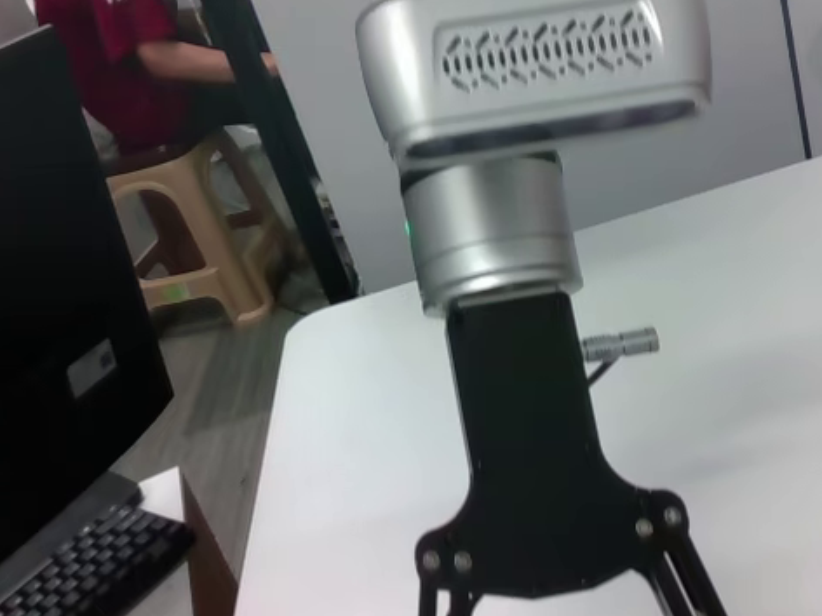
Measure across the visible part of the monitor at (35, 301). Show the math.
Actual span ≈ 38.3 cm
Opposite edges: (35, 32), (35, 531)
Apparent span = 531 - 32 = 499 px
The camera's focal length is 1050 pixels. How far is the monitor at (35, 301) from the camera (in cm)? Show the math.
Distance from the camera = focal length × actual span / apparent span = 1050 × 38.3 / 499 = 80.6 cm
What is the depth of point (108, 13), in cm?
209.3
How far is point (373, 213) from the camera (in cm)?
85.5
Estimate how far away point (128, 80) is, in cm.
223.2
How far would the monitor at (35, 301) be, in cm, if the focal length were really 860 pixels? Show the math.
Distance from the camera = focal length × actual span / apparent span = 860 × 38.3 / 499 = 66.0 cm
